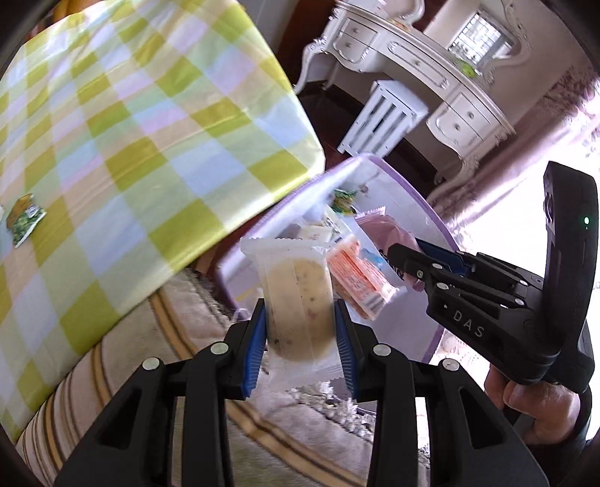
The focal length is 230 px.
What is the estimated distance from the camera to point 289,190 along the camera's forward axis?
23.6cm

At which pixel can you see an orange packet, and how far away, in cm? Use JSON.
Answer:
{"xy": [360, 279], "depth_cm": 26.2}

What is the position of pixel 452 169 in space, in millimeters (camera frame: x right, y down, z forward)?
(1084, -568, 1324)

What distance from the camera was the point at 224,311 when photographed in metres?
0.172

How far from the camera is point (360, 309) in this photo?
27.4 cm

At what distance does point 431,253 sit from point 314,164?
157mm

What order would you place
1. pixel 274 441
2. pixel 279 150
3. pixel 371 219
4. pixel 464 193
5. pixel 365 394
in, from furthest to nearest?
pixel 464 193 > pixel 279 150 > pixel 371 219 > pixel 274 441 > pixel 365 394

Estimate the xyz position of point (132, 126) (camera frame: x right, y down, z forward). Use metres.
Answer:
(-0.192, -0.140, 0.184)

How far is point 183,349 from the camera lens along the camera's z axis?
119mm

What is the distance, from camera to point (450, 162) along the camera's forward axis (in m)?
1.339

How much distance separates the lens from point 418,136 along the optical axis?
139.1cm

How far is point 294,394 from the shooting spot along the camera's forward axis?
124mm

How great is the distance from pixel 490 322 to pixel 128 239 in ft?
0.781

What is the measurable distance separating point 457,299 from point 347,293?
0.597 feet

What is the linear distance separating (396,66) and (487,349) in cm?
160.9

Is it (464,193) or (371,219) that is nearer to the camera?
(371,219)

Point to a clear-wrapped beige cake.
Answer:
(298, 300)

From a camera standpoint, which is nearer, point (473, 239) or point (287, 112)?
point (287, 112)

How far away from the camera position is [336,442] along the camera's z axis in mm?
94
